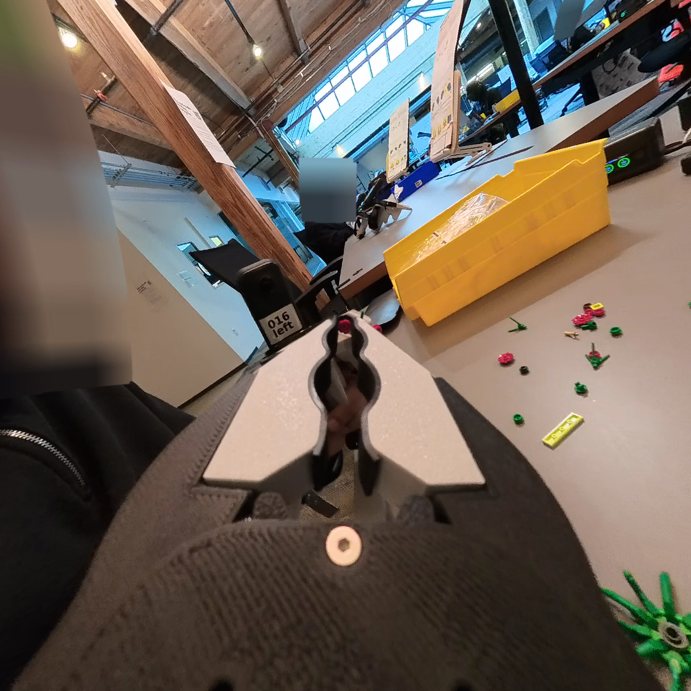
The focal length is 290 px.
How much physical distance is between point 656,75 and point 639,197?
3981mm

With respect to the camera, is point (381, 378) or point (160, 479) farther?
point (381, 378)

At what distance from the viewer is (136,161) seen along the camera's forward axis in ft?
14.70

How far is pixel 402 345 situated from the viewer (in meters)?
0.46

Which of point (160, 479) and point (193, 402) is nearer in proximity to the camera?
point (160, 479)

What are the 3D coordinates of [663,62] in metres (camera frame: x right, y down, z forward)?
(2.136, -1.904, 1.948)

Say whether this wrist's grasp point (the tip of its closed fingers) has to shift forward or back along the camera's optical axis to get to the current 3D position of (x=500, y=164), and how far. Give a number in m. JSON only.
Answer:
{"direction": "forward", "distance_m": 0.659}

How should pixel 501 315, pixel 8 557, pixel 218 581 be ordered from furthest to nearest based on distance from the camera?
pixel 501 315 > pixel 8 557 > pixel 218 581

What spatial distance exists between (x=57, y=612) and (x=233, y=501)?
237mm

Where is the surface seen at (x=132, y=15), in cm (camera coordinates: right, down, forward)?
(-196.9, -305.0, 268.1)

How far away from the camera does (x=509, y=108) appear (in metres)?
3.19

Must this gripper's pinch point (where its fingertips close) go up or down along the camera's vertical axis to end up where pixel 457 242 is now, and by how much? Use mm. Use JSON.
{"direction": "up", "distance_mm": 122}

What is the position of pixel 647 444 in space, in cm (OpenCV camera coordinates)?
(18.4, 6.0, 17.6)

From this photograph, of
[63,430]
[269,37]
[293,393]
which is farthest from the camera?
[269,37]

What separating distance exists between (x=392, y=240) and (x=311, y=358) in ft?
2.77

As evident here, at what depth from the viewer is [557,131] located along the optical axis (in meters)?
0.70

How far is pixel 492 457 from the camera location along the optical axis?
2.73 inches

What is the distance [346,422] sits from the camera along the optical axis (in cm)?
25.7

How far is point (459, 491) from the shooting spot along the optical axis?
63mm

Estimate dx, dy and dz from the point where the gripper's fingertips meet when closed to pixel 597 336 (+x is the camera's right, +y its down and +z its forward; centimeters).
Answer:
(22.4, 0.7, 10.5)

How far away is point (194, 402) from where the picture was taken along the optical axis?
4.36 metres

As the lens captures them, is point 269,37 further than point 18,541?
Yes

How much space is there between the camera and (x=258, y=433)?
0.245ft

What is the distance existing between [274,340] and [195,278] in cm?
469.9

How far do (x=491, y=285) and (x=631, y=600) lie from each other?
0.36 metres

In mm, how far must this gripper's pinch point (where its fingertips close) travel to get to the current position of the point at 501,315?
292

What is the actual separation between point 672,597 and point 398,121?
267.6 cm
